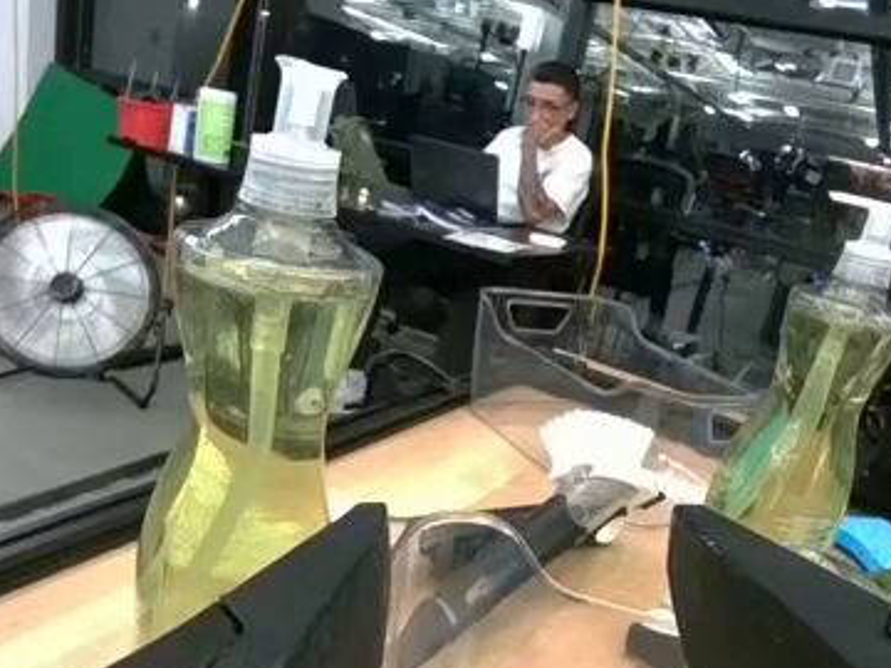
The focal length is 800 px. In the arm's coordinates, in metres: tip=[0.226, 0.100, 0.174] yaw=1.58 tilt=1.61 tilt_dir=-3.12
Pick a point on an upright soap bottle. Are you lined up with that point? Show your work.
Upright soap bottle: pixel (263, 377)
Spot straight below the gripper: below the picture
Offset right in the picture ≈ -0.064 m
Offset up in the picture ≈ 0.128 m
Picture right, in the arm's axes = (cos(yaw), sin(yaw)) = (cos(1.58), sin(1.58)) = (-0.009, 1.000)
Picture up, in the arm's axes = (-sin(yaw), cos(yaw)) = (-1.000, -0.009)
Move = offset right · picture right + offset up · picture up = -0.064 · (-0.009, 1.000) + 0.128 · (-1.000, -0.009) = (-0.127, -0.065) m
Goal = tip + move = (0.226, 0.100) + (-0.127, -0.065) = (0.099, 0.035) m
Distance to move = √((-0.127)² + (-0.065)²) = 0.143 m
Lined up (within 0.02 m)? 0.143 ≥ 0.02, so no
